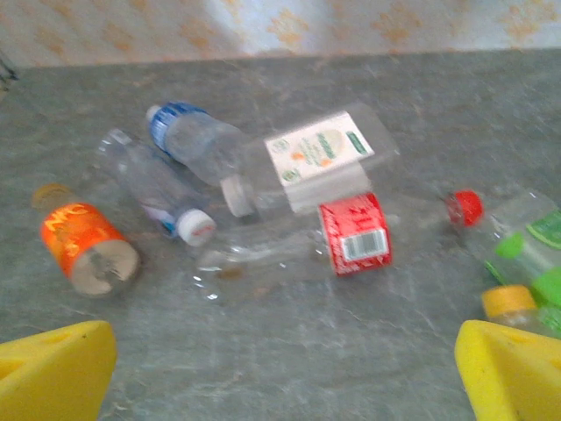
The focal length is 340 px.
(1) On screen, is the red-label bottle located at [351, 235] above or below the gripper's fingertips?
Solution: above
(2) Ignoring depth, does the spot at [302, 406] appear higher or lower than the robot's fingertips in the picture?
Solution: lower
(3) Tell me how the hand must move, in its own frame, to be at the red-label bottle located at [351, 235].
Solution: right: 5.0 cm, down: 5.9 cm, forward: 15.4 cm
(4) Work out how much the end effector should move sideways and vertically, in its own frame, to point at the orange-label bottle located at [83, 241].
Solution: left: 17.5 cm, down: 8.4 cm
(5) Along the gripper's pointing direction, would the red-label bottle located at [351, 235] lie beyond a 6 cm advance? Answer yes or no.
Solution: yes
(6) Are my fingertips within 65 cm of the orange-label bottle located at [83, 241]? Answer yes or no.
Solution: yes
